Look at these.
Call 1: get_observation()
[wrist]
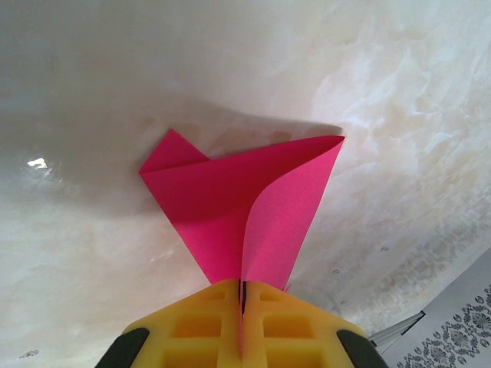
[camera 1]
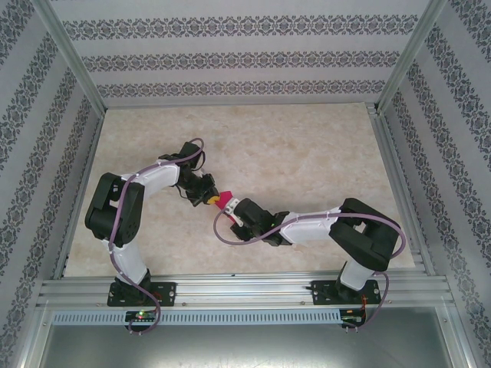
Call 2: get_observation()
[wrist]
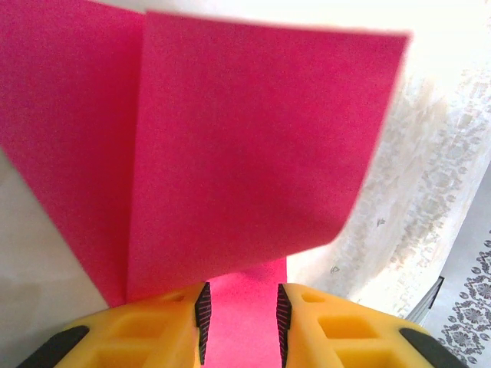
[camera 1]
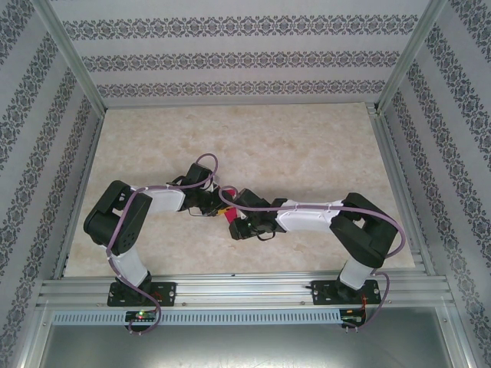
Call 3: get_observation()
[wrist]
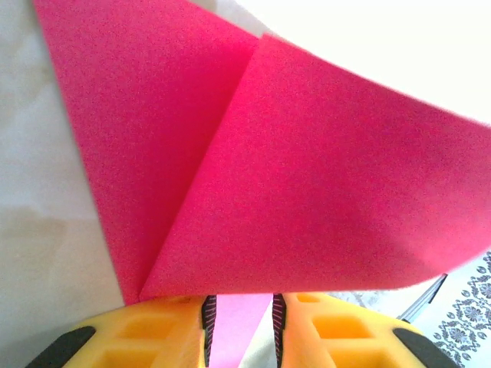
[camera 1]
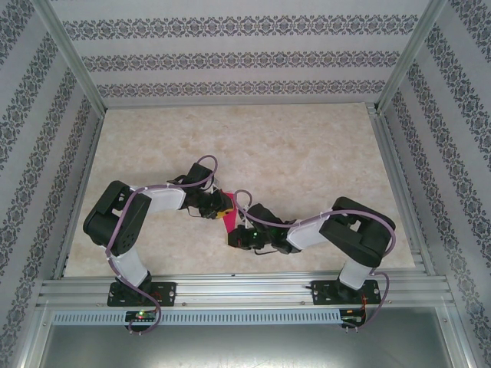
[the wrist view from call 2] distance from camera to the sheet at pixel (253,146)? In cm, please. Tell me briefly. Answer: About 8.5 cm.
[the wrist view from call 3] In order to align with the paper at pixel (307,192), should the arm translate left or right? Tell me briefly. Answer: Hmm, right.
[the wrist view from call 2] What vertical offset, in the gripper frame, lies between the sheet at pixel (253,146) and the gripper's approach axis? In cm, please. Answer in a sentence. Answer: You need 4.5 cm up.
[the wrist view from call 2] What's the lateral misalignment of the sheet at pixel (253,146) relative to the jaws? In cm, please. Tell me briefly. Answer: Best guess: 0.3 cm right.
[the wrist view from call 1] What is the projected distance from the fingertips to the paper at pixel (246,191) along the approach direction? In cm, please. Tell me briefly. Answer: 1.8 cm forward.
